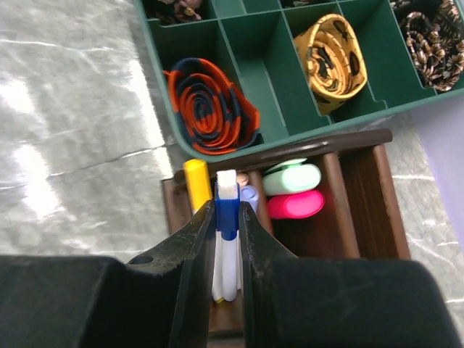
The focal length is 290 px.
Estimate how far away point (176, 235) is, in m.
0.10
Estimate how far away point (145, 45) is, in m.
0.29
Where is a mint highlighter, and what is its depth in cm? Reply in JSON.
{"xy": [292, 177], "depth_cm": 15.8}
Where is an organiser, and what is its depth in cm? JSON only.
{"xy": [245, 36], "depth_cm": 27.1}
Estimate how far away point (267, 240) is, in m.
0.09
